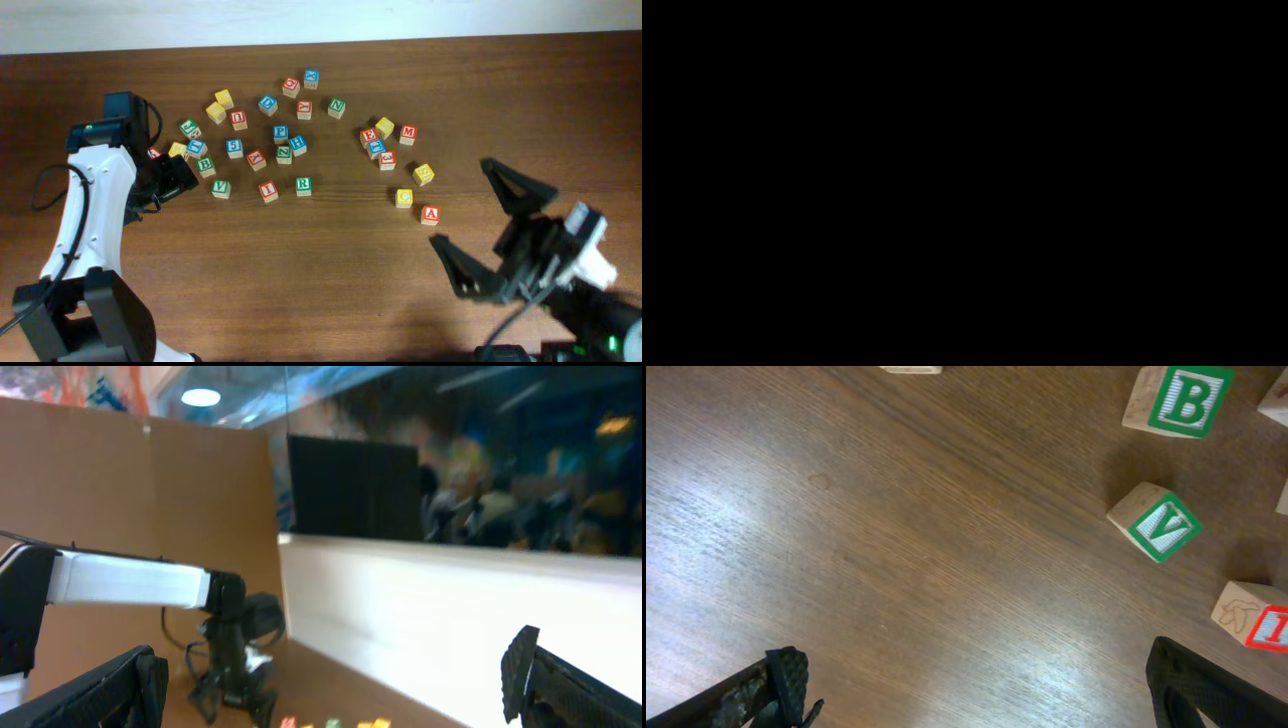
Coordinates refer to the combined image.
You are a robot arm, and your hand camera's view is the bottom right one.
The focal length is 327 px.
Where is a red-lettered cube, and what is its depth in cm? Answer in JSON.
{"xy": [1259, 616], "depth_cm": 18.9}
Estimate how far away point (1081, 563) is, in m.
0.215
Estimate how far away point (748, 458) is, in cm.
20.1
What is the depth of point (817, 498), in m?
0.208
